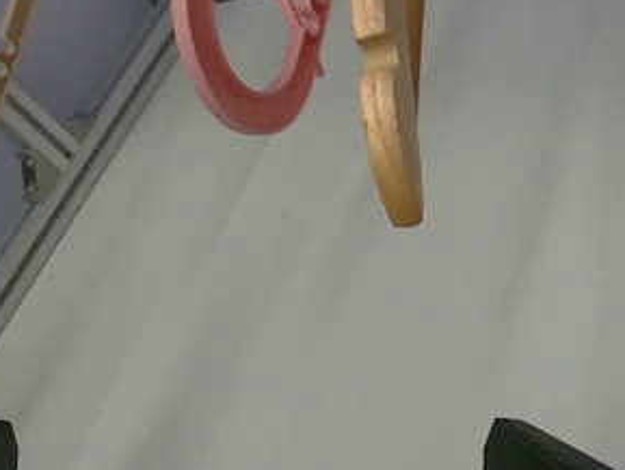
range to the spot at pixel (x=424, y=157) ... 678mm
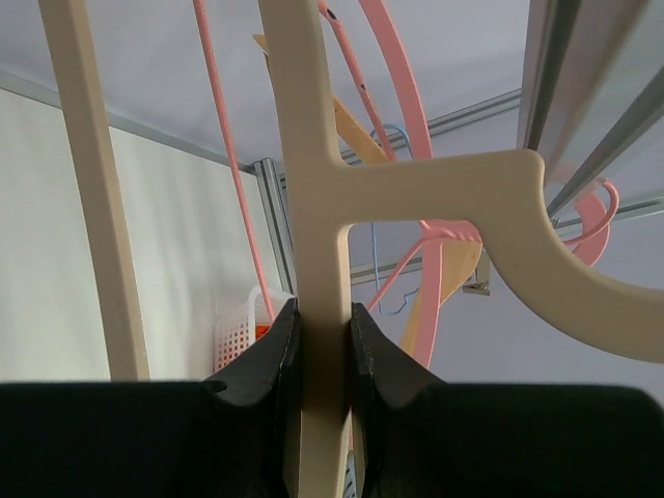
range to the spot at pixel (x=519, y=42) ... 654mm
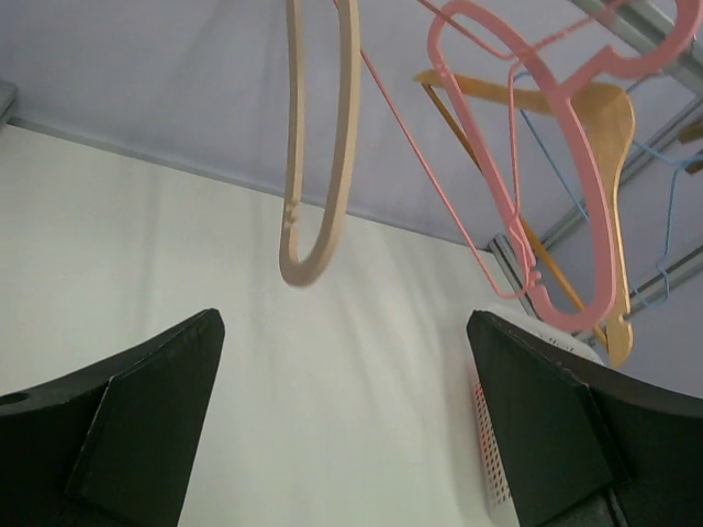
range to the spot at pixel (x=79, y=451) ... 70mm
